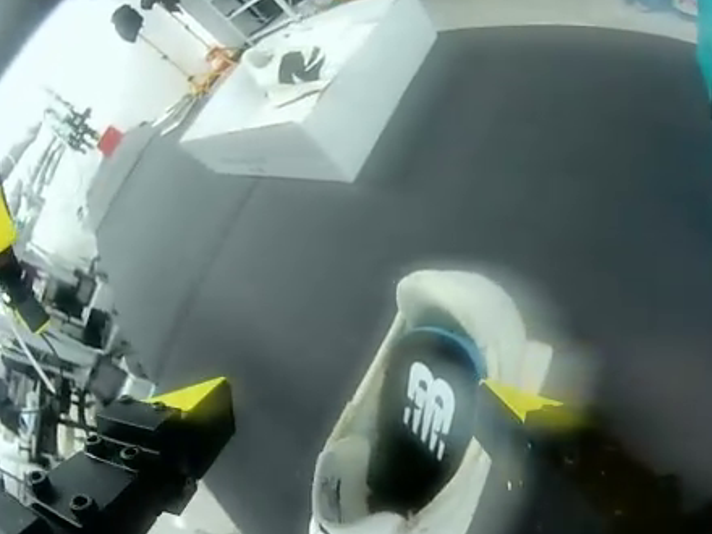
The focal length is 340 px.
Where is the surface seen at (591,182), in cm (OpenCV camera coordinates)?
(19.3, -6.9, 22.6)

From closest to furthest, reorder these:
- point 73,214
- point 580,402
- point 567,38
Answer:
point 580,402
point 567,38
point 73,214

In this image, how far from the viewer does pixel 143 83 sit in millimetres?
3263

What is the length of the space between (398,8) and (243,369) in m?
0.48

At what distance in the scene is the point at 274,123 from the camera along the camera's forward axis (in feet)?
1.06

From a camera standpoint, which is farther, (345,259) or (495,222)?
(345,259)

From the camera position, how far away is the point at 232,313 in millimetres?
403

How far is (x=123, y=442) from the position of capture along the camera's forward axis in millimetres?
62

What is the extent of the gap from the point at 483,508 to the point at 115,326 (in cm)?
240.7

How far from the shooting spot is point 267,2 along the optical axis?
3513 mm

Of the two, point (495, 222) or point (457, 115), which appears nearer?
point (495, 222)

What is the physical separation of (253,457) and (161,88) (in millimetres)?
4729

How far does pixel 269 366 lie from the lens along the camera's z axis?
33.5 cm

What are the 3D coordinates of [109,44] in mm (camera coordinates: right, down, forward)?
(-3070, -2729, 2708)

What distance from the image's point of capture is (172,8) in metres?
3.03

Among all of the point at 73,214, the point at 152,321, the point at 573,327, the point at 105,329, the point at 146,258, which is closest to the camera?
the point at 573,327

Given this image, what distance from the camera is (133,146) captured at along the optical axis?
1633mm

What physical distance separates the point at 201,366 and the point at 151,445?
1.236ft

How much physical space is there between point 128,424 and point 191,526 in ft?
6.15

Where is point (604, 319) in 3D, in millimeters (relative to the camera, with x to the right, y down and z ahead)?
(170, 37, 187)

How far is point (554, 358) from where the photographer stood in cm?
19.8

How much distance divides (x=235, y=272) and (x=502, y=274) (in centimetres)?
33.0

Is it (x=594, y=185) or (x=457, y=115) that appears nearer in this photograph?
(x=594, y=185)
